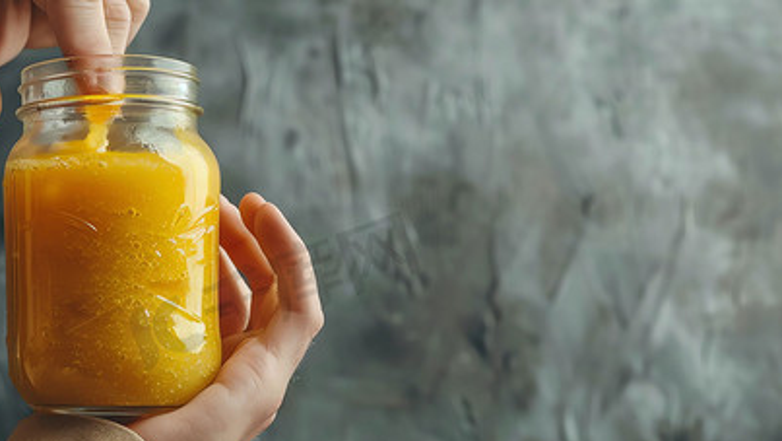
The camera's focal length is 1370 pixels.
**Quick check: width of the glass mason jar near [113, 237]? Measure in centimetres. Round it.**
8

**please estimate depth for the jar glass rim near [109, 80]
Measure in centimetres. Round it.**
51

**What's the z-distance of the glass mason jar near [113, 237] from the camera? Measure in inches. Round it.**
19

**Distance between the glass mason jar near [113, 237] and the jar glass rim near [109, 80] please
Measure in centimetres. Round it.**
6

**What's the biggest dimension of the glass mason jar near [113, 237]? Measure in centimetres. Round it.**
13

